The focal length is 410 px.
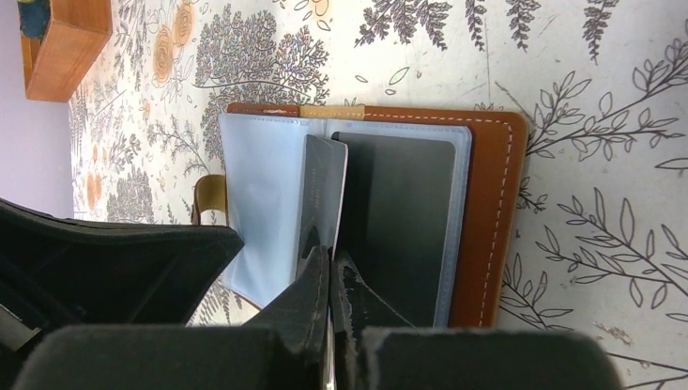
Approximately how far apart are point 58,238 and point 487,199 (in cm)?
14.3

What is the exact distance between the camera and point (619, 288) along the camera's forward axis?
9.6 centimetres

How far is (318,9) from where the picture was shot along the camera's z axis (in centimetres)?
17.2

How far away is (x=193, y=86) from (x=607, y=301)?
248 mm

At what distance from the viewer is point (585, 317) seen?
0.334ft

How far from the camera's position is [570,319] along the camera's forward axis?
4.11 inches

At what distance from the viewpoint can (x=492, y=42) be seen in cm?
11.8

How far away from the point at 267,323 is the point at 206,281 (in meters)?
0.128

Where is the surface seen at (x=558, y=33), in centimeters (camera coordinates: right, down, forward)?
(5.5, -4.1, 10.5)

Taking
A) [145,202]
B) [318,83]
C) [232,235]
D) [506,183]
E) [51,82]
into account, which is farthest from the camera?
[51,82]

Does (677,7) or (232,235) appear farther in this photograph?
(232,235)

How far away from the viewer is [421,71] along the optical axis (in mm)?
136

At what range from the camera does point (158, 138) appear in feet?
1.024

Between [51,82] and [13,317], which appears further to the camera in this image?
[51,82]

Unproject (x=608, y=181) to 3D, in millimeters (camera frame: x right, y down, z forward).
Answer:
(63, -3, 98)

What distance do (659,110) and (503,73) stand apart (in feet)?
0.126

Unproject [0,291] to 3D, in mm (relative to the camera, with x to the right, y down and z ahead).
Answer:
(-101, 28, 115)

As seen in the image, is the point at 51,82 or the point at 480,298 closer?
the point at 480,298

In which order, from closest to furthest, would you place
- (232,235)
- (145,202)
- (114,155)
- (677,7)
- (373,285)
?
(677,7) → (373,285) → (232,235) → (145,202) → (114,155)

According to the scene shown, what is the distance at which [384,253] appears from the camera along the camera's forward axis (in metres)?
0.141

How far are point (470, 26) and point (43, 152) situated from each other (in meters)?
0.658

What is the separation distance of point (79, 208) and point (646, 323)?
2.080 ft

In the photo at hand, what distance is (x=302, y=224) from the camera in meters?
0.177
